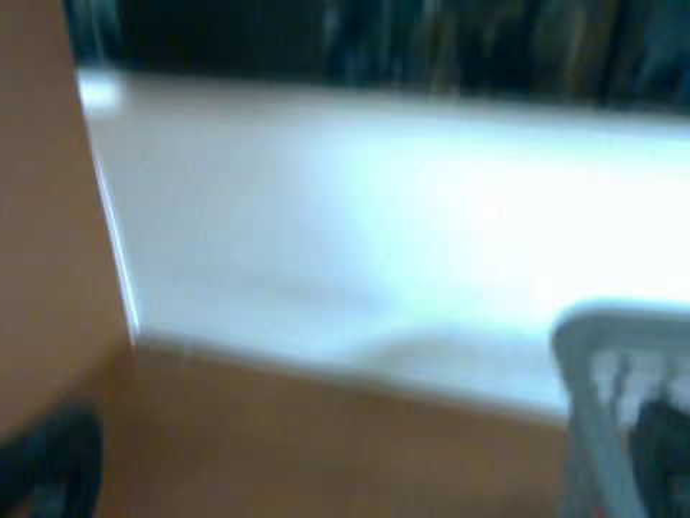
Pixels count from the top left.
| the spot at 273,125 depth | 57.3 cm. |
| measured depth of the spot at 684,154 | 44.2 cm. |
| lens-to-spot at 500,85 distance | 53.5 cm. |
